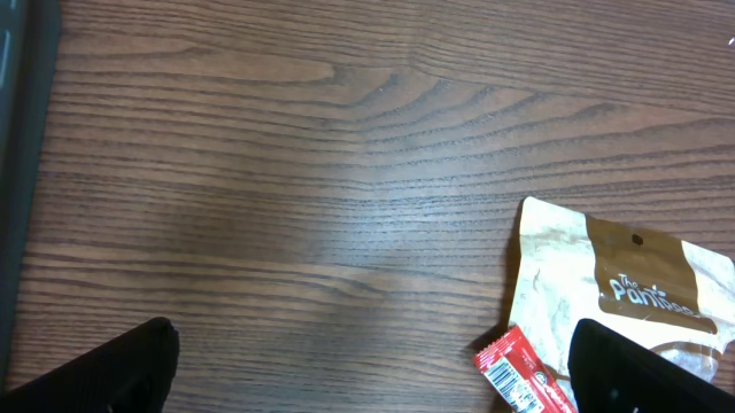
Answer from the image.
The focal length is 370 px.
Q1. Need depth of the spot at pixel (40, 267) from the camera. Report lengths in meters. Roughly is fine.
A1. 0.20 meters

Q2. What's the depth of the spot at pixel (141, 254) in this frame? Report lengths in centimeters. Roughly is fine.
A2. 21 centimeters

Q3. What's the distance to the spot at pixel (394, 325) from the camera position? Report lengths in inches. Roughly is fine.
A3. 9 inches

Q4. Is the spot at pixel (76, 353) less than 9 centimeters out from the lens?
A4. no

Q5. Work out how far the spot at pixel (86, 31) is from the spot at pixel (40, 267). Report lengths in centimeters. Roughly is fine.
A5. 14 centimeters

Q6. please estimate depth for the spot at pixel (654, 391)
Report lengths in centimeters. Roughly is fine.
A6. 6 centimeters

